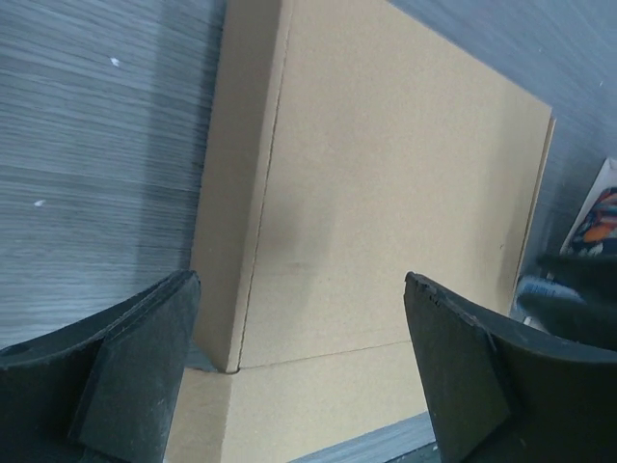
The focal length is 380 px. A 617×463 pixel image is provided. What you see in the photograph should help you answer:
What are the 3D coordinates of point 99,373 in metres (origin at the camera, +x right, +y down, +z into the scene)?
(-0.043, 0.029, 0.077)

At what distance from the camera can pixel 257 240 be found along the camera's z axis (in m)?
0.166

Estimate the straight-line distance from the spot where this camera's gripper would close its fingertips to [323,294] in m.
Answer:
0.045

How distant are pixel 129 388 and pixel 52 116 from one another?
13.4 centimetres

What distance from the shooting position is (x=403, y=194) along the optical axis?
21.3 centimetres

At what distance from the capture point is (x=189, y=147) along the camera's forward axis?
20.0 cm

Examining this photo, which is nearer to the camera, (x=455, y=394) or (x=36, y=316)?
(x=455, y=394)

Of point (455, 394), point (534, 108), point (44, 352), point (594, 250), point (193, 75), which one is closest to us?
point (44, 352)

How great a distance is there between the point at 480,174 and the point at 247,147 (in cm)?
16.9

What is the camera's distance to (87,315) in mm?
186

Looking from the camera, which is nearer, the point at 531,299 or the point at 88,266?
the point at 88,266

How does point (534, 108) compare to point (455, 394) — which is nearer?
point (455, 394)

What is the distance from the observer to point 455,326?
9.9 cm

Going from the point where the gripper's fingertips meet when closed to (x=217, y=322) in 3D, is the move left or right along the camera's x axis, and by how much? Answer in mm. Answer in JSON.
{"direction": "left", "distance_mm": 40}

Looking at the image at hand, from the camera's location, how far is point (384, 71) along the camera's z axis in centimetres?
18.9

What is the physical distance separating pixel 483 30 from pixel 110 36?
0.305m

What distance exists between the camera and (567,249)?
19.73 inches

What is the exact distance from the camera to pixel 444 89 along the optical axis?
21.8cm

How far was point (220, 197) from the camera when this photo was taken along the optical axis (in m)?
0.187

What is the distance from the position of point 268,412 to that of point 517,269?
0.243 metres

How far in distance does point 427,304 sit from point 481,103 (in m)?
0.176

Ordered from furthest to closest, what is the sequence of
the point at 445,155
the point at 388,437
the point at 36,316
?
the point at 388,437
the point at 445,155
the point at 36,316

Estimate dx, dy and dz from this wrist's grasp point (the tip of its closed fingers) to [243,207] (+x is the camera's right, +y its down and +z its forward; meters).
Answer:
(-0.026, -0.029, 0.018)

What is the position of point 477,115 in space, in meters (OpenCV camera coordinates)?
(0.108, -0.076, 0.241)

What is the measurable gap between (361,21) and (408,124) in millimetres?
58

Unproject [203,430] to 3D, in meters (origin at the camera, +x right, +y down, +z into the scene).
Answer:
(-0.049, 0.091, 0.173)

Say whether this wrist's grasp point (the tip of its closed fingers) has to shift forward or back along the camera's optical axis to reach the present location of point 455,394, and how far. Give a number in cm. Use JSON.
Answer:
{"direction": "back", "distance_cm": 5.0}
